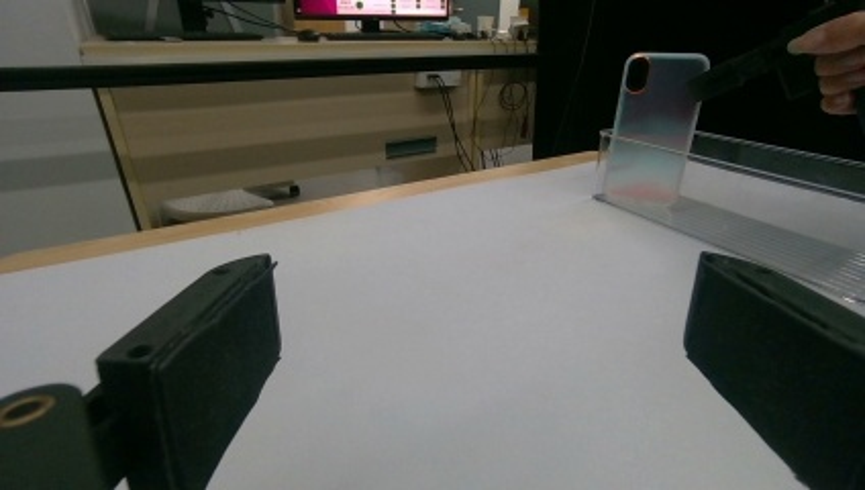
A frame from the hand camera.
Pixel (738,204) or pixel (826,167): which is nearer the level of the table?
pixel (738,204)

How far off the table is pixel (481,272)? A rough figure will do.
~0 cm

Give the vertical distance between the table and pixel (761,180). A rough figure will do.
~5 cm

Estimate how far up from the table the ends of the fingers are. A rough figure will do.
~11 cm

